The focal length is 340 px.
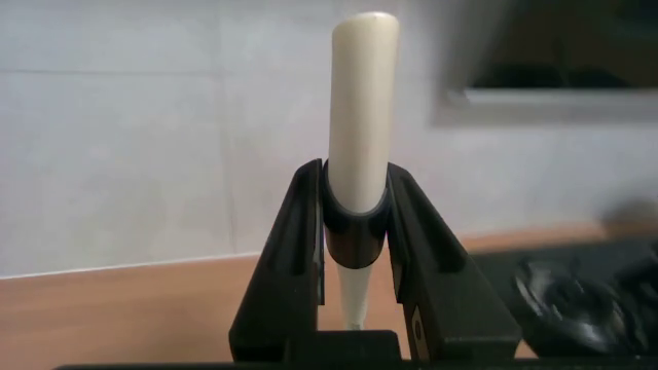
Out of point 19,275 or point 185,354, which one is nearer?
point 185,354

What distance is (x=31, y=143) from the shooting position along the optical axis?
1.836 feet

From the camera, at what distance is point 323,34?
58.9 cm

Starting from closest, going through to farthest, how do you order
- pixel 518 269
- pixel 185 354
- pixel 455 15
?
pixel 185 354 < pixel 455 15 < pixel 518 269

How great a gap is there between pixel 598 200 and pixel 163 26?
1.274 metres

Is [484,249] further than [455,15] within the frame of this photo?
Yes

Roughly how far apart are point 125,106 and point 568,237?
3.703ft

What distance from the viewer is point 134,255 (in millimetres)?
713

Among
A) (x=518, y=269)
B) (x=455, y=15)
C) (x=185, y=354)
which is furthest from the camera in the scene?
(x=518, y=269)

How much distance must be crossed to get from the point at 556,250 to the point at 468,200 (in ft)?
0.806

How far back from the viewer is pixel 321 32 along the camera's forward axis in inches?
23.07

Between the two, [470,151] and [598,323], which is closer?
[598,323]

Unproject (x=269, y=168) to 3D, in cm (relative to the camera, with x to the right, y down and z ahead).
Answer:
(-11.5, -4.5, 69.1)

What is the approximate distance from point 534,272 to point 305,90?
635mm

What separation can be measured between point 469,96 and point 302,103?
311 mm

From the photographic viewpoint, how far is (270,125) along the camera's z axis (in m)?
0.647

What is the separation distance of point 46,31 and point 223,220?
0.429 metres

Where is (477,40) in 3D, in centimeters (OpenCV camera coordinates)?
(27.6, -27.0, 59.6)

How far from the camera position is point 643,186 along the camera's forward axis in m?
1.053

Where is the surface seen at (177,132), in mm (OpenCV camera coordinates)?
(-271, -106, 610)

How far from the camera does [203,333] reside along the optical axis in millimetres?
536

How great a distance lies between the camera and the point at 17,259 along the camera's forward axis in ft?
2.150

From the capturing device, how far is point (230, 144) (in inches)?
25.42
